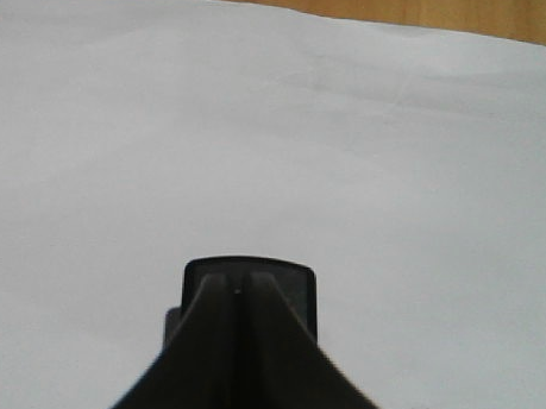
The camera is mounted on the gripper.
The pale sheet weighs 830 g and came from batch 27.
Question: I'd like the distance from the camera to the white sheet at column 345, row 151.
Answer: The camera is 233 mm from the white sheet at column 345, row 151.

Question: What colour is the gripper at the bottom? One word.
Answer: Black

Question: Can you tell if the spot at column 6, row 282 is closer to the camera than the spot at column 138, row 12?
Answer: Yes.

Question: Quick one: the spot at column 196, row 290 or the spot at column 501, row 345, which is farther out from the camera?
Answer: I think the spot at column 501, row 345.

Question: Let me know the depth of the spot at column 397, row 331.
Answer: Roughly 204 mm from the viewpoint.

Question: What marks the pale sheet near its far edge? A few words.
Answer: Faint creases and wrinkles

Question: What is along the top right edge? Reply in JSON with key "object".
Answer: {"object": "wooden surface"}

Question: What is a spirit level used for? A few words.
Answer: Checking surfaces are level

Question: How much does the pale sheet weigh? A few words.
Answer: 830 g

